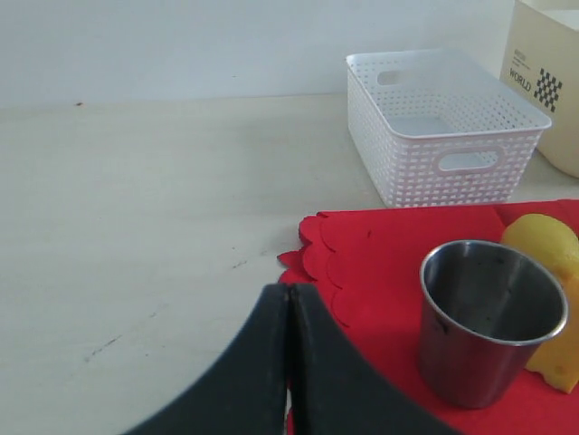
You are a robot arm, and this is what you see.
more distant of the spot at <39, 73> / the upright steel cup at <488, 323> - The spot at <39, 73>.
the spot at <354, 416> depth from viewpoint - 62mm.
the spot at <266, 159> depth (from camera) - 523mm.
the spot at <39, 73> distance from the upright steel cup at <488, 323> - 633mm.
